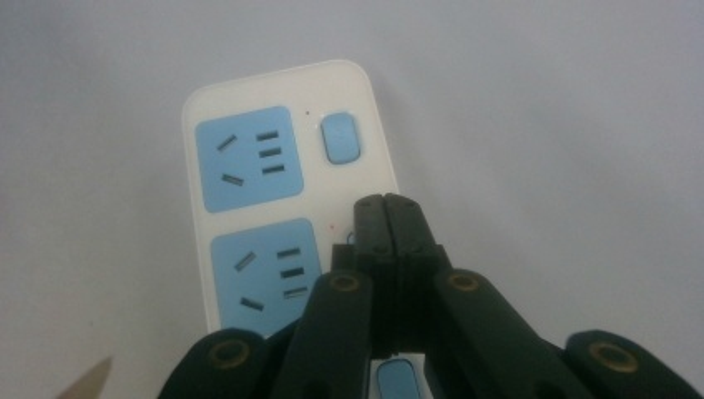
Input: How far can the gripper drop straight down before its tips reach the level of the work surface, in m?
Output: about 0.037 m
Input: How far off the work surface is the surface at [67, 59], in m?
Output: about 0.000 m
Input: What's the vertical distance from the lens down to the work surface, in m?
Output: about 0.149 m
